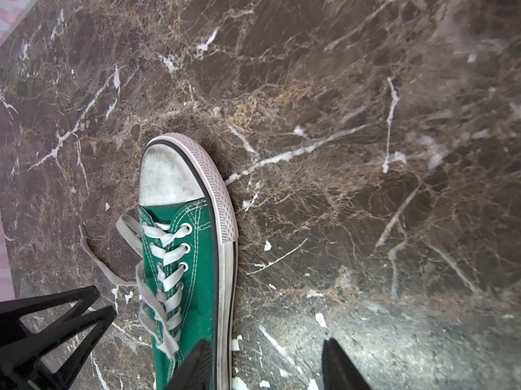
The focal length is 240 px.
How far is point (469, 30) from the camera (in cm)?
13.3
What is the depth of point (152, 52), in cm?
24.6
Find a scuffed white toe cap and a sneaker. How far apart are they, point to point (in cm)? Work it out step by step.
Scuffed white toe cap: at (170, 185), depth: about 19.5 cm
Sneaker: at (186, 229), depth: about 19.7 cm
Gap across the image: about 3.5 cm
Depth gap = 19.7 - 19.5 = 0.2 cm
Total distance = sqrt(gap across the image^2 + depth gap^2) = sqrt(3.5^2 + 0.2^2) = 3.5 cm
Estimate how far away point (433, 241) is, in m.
0.149
